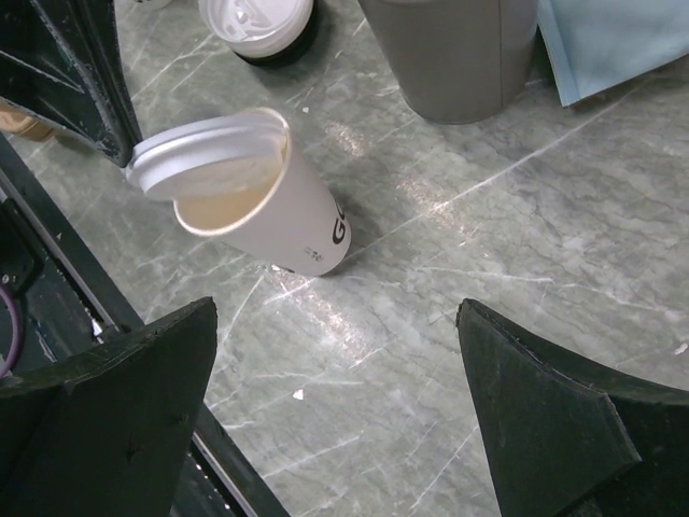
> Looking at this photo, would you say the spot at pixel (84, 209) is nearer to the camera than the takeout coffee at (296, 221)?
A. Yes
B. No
B
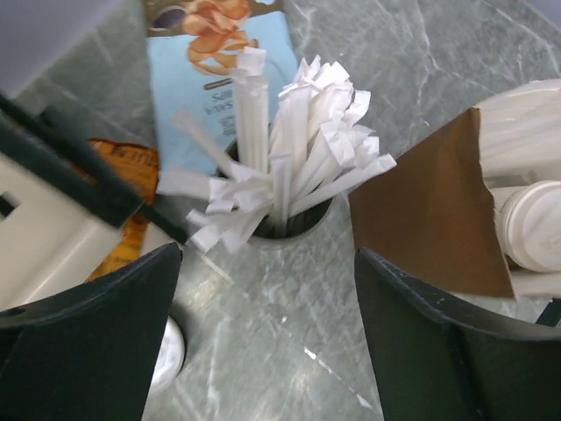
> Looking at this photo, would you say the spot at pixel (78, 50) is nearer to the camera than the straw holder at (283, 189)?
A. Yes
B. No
B
